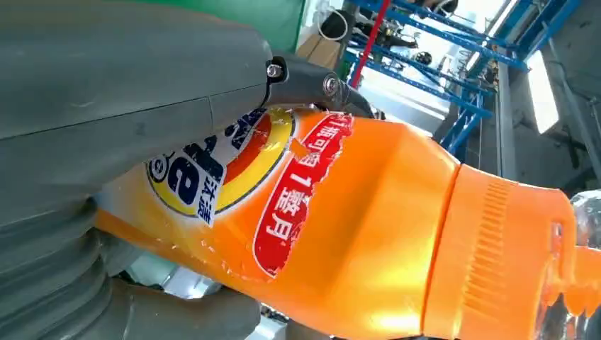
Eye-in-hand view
Input: Tell me if pixel [298, 49] is beyond 0.8 m from the camera. Yes or no?
Output: Yes.
